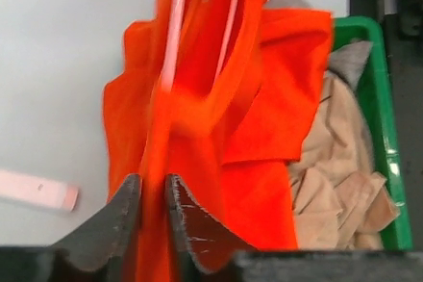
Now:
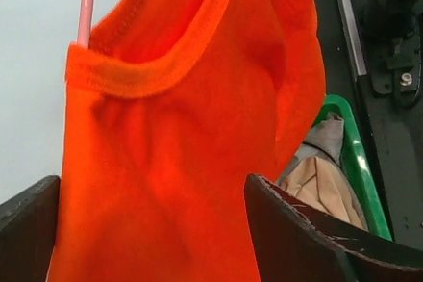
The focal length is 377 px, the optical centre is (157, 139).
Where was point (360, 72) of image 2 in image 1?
[388, 11]
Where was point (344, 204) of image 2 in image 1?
[353, 133]
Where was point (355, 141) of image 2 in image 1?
[378, 70]
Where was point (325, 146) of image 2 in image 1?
[344, 70]
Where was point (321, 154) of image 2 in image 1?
[338, 77]
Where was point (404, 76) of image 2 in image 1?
out of view
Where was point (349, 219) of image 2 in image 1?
[357, 148]
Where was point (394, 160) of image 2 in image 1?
[408, 104]
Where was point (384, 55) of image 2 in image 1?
out of view
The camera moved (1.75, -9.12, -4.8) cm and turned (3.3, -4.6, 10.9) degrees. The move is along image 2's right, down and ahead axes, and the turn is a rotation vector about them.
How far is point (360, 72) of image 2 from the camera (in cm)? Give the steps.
Same point in image 1: (388, 11)
Lens distortion: small
Corrected for the turn = (388, 11) rotated by (-3.3, 4.6, -10.9) degrees = (398, -16)
Shift in y = -16 - 72 = -88 px
Pixels from centre = -16 - 139 = -155 px
Depth = (focal length * move down - pixels from centre * move ahead) / shift = (377 * (-9.12) - (-155) * (-4.8)) / (-88) = (-3438.24 - 744) / (-88) = -4182.24 / (-88) = 47.5 cm
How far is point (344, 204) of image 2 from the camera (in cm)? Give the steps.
Same point in image 1: (353, 133)
Lens distortion: small
Corrected for the turn = (353, 133) rotated by (-3.3, 4.6, -10.9) degrees = (390, 113)
Shift in y = 113 - 204 = -91 px
Pixels from centre = 113 - 139 = -26 px
Depth = (focal length * move down - pixels from centre * move ahead) / shift = (377 * (-9.12) - (-26) * (-4.8)) / (-91) = (-3438.24 - 124.8) / (-91) = -3563.04 / (-91) = 39.2 cm
